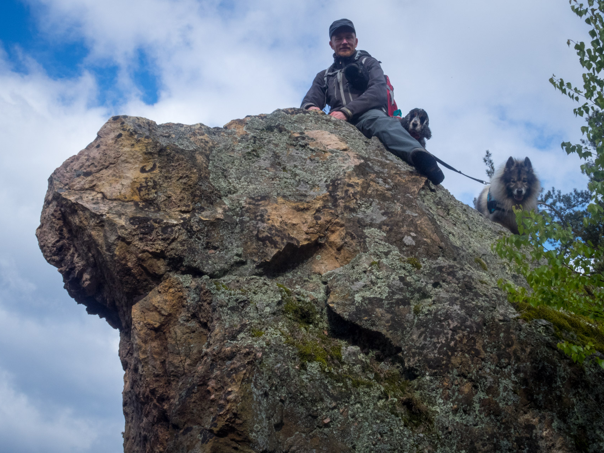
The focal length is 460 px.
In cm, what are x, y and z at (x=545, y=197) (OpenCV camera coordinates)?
(667, -80, 1254)

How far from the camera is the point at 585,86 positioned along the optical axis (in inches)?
127

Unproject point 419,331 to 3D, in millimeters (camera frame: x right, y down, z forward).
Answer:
(669, 595, 2624)

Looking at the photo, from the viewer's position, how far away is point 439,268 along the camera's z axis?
9.85ft

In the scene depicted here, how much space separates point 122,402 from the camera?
143 inches

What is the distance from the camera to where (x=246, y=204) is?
346cm

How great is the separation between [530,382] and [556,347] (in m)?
0.28

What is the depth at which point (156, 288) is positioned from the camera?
3.02m

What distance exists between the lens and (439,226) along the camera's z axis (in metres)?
3.72

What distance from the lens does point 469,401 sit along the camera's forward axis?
235 cm

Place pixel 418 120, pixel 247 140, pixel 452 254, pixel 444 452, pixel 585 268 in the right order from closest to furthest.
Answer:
pixel 444 452
pixel 585 268
pixel 452 254
pixel 247 140
pixel 418 120

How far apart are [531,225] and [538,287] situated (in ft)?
1.23

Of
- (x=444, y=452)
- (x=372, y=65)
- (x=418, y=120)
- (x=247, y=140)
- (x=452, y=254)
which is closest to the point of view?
(x=444, y=452)

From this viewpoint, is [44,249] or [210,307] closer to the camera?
[210,307]

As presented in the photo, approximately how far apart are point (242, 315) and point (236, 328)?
0.10 meters

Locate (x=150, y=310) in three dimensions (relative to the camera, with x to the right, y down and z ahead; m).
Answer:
(-0.96, 0.53, 2.94)

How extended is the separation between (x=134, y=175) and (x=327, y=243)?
148cm

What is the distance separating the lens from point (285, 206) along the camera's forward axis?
3.44 m

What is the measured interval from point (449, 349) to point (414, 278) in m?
0.57

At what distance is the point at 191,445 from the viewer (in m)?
2.23

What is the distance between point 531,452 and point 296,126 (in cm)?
323

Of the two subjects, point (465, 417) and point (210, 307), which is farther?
point (210, 307)

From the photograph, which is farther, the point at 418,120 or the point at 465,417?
the point at 418,120
